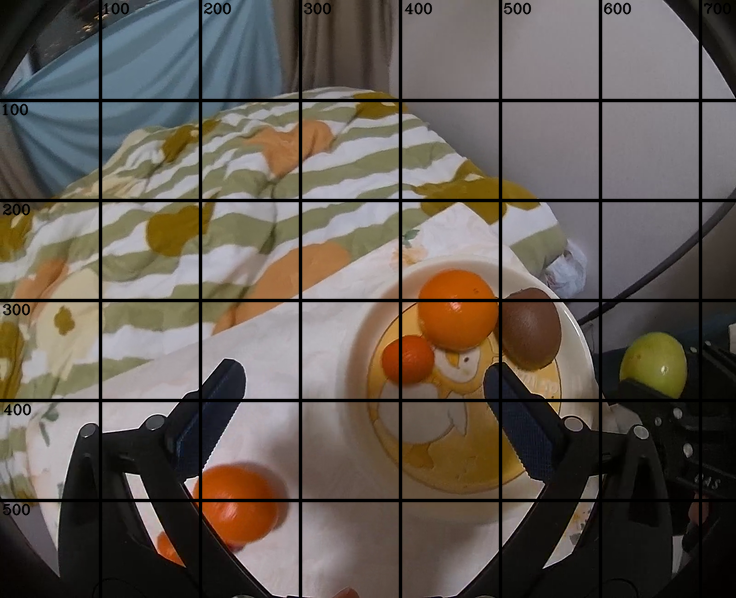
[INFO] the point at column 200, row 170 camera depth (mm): 618
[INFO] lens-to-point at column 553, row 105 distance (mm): 472
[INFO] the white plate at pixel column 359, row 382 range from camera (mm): 181
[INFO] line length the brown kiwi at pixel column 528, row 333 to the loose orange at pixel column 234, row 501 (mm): 223
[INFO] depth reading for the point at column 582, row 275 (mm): 572
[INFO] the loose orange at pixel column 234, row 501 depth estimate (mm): 113
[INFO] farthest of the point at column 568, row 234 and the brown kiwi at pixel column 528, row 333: point at column 568, row 234
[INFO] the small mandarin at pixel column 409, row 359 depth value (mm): 173
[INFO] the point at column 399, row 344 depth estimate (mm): 180
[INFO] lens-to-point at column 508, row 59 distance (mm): 502
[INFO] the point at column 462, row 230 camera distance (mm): 270
